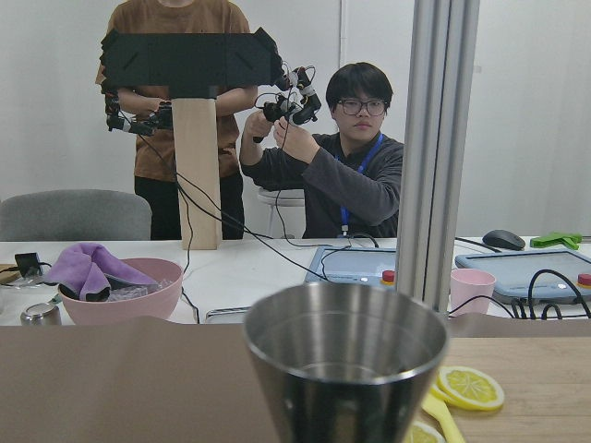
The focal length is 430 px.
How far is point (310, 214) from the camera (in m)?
1.376
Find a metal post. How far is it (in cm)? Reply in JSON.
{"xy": [444, 28], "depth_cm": 44.0}
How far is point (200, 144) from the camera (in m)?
1.088
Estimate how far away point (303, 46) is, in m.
2.249
